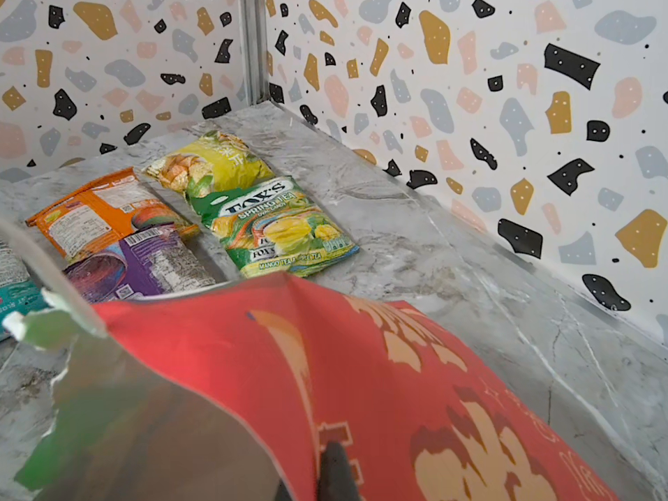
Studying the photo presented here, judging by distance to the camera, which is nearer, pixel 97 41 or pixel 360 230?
pixel 360 230

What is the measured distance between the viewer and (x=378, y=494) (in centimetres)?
10.1

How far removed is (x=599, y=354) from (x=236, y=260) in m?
0.353

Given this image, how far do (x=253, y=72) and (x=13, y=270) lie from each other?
1.682 ft

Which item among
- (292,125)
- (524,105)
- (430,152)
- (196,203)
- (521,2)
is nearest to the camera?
(521,2)

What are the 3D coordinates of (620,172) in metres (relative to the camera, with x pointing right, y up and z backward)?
(0.269, 0.071, -0.448)

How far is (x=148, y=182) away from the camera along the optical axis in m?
0.602

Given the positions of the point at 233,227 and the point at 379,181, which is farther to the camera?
the point at 379,181

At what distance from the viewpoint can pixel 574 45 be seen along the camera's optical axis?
42.9 cm

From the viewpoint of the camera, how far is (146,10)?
666 millimetres

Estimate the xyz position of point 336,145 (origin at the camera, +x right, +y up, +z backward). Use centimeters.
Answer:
(0.1, 15.3, -70.6)

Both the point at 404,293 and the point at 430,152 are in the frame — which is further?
the point at 430,152

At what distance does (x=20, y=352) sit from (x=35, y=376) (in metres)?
0.034

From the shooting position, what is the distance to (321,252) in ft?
1.607

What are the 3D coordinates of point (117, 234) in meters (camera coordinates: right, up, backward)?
(-0.230, 0.018, -0.487)

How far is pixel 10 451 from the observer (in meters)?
0.360

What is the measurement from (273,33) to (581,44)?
506 millimetres

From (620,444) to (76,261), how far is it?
0.508 m

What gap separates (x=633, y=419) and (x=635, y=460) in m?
0.036

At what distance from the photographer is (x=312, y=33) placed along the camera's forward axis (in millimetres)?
690

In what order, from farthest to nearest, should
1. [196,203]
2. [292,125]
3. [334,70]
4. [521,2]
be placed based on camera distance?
[292,125], [334,70], [196,203], [521,2]

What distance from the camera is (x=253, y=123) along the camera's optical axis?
2.450 ft

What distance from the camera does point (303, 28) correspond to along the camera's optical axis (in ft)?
2.302
